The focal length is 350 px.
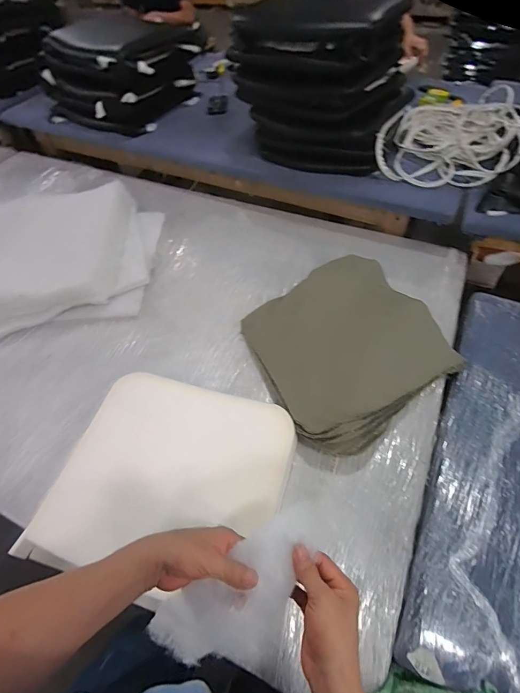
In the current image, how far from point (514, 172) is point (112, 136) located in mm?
1468

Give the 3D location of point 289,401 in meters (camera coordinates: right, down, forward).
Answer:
(0.068, 0.126, 0.797)

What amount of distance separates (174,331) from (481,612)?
894mm

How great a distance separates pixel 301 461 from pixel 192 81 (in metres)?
1.650

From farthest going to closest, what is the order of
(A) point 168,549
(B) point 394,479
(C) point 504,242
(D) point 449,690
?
1. (C) point 504,242
2. (B) point 394,479
3. (D) point 449,690
4. (A) point 168,549

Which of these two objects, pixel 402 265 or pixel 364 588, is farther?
pixel 402 265

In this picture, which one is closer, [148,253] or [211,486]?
[211,486]

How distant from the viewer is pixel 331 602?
15.80 inches

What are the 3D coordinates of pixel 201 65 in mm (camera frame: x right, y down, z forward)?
(-282, -1360, 1699)

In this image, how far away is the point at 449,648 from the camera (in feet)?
1.883

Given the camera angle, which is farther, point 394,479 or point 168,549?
point 394,479

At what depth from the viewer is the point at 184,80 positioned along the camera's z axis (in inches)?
58.26

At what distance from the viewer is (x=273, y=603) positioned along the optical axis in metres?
0.447

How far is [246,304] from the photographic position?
1.037 metres

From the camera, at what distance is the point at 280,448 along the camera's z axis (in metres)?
0.732

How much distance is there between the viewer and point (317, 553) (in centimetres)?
45.5

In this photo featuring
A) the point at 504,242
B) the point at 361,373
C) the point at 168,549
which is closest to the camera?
the point at 168,549

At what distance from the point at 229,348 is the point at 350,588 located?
631 mm

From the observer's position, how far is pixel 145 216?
4.172ft

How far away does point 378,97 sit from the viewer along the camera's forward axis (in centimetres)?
106.9

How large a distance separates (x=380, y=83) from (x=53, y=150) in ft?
4.770

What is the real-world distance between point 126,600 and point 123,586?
17 mm

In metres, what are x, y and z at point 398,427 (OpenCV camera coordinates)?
(0.312, 0.184, 0.793)
